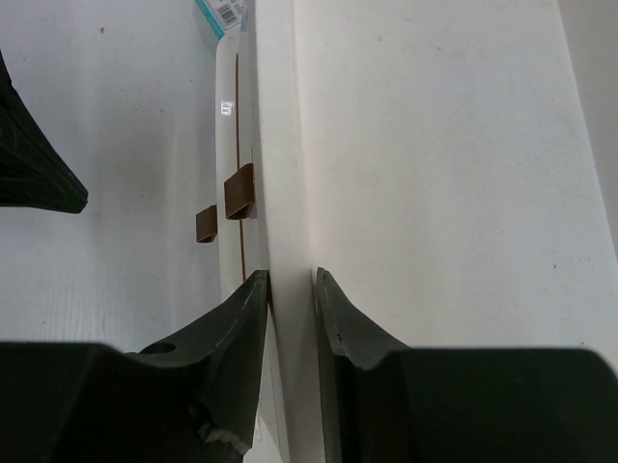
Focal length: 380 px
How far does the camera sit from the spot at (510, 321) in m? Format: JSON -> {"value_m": 0.174}
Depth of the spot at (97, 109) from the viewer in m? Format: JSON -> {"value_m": 0.375}
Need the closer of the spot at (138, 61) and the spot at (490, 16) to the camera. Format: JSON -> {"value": "spot at (490, 16)"}
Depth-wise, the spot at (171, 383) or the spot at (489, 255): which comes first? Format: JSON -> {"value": "spot at (171, 383)"}
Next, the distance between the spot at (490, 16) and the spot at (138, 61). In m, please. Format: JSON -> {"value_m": 0.346}
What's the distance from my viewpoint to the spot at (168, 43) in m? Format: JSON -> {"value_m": 0.407}
